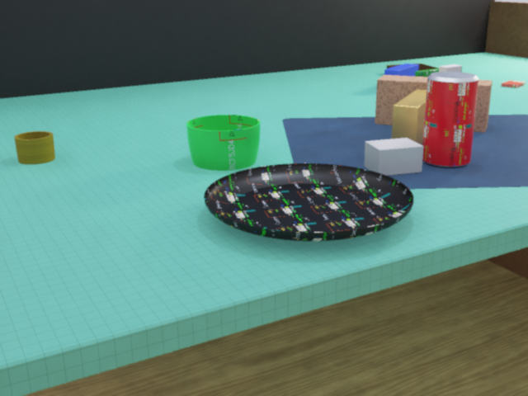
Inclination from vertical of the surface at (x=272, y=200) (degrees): 90°
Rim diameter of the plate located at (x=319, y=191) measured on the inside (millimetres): 226 mm
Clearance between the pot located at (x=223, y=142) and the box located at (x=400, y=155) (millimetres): 145 mm
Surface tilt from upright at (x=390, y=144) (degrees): 89°
